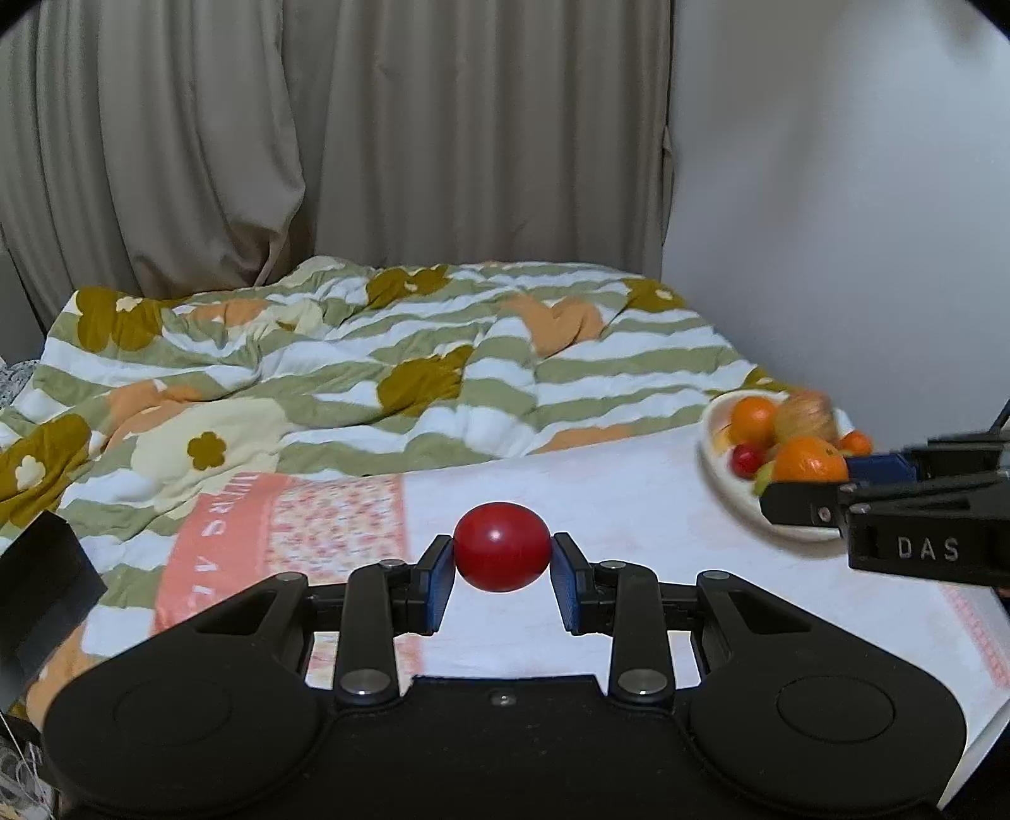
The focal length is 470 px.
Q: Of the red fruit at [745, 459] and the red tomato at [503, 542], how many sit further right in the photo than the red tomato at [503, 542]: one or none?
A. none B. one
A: B. one
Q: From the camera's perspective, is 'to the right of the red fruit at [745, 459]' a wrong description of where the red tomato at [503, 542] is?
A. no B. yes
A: B. yes
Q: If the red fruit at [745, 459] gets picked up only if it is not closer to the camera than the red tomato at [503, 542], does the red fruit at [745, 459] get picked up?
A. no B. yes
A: B. yes
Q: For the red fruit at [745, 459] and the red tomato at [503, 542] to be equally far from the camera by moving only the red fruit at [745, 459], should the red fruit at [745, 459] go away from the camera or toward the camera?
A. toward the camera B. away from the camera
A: A. toward the camera
